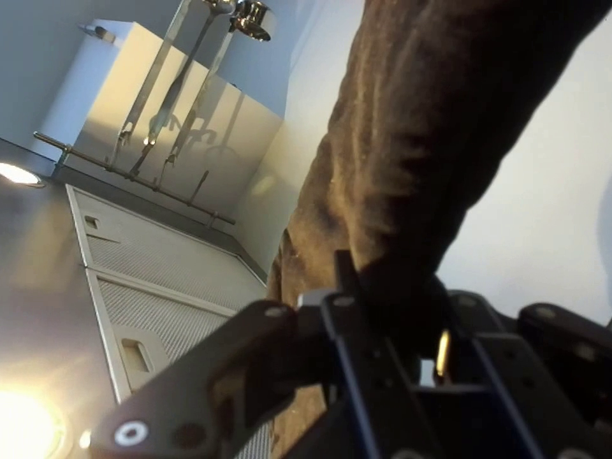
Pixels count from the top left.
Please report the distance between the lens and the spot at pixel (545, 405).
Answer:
Looks like 8.2 cm.
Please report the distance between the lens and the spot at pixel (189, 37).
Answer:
Looks like 75.6 cm.
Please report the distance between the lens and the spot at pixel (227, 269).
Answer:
Looks like 67.7 cm.
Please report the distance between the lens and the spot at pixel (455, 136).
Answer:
Looks like 11.4 cm.
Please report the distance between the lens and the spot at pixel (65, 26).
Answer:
Looks like 120.7 cm.
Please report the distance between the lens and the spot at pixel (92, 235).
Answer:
Looks like 51.3 cm.
